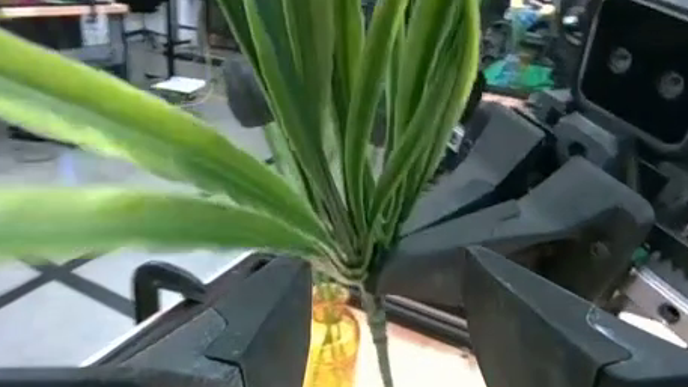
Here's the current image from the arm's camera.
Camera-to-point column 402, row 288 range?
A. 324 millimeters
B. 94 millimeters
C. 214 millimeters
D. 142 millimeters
D. 142 millimeters
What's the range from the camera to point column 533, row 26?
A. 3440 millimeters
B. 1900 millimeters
B. 1900 millimeters
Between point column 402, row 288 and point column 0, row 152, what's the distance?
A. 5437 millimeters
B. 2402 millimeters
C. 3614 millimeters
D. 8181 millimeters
C. 3614 millimeters
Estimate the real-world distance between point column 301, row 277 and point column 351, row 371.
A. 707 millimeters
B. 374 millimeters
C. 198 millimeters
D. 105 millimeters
B. 374 millimeters
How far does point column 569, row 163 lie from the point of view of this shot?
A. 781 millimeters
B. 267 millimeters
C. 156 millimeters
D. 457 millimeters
C. 156 millimeters
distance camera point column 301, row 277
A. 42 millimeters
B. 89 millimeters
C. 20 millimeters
B. 89 millimeters
